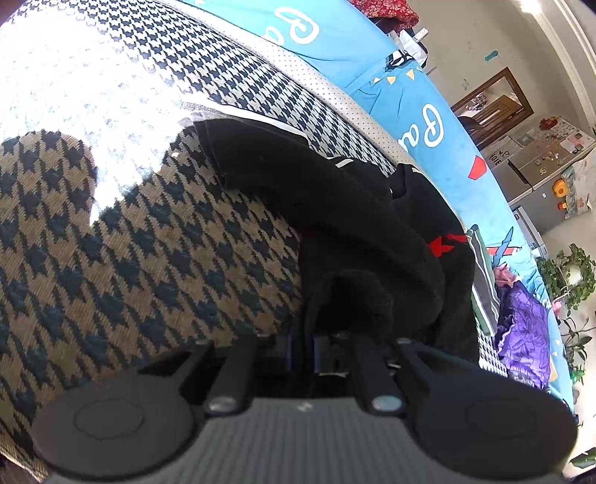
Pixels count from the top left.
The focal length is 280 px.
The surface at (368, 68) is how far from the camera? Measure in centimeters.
around 39 centimeters
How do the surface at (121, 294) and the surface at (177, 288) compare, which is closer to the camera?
the surface at (121, 294)
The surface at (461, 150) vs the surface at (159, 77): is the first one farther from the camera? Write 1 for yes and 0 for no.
1
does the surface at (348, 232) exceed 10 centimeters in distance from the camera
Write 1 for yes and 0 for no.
1
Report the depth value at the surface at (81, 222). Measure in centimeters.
around 11 centimeters
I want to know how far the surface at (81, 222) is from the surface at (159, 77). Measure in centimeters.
around 17 centimeters
